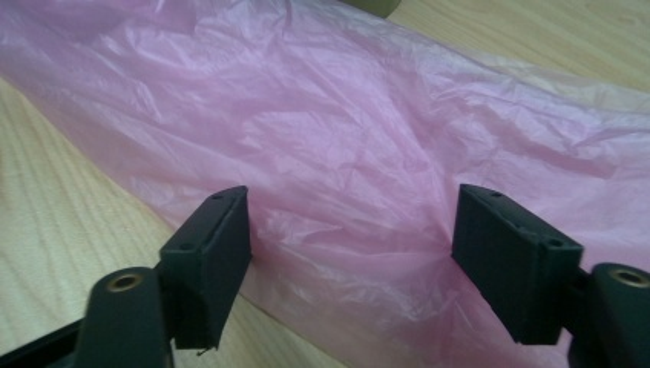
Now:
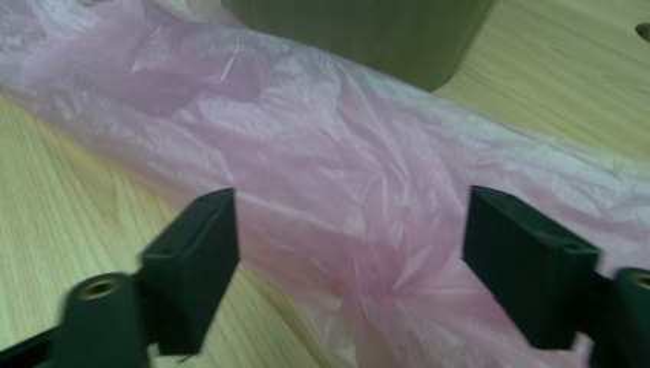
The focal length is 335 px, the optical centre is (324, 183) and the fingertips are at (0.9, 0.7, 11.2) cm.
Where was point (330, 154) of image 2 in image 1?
[276, 96]
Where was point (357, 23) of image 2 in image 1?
out of view
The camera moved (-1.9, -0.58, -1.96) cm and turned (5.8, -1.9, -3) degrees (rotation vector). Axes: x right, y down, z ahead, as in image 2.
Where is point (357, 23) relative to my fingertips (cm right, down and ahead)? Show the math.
Same point in image 1: out of view, so can't triangulate
Depth: about 15.9 cm
Right of the camera = (x - centre x) * depth / focal length = (357 - 324) * 15.9 / 335 = 1.6 cm
Down from the camera = (y - centre y) * depth / focal length = (23 - 183) * 15.9 / 335 = -7.6 cm
From the fingertips = (right, down, depth) - fingertips = (1.6, -7.6, 15.9) - (0.9, 0.7, 11.2) = (0.7, -8.3, 4.7) cm
If I closed now, would that point be between the fingertips? no
